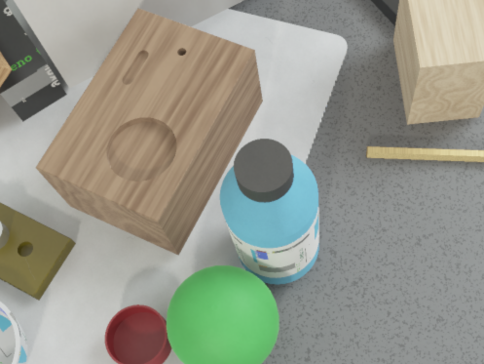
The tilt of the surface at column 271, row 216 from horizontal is 59°.
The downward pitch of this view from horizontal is 64°.
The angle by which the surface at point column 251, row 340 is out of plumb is 40°.
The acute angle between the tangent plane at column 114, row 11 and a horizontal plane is 90°.
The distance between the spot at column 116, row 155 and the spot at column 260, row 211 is 5 inches.
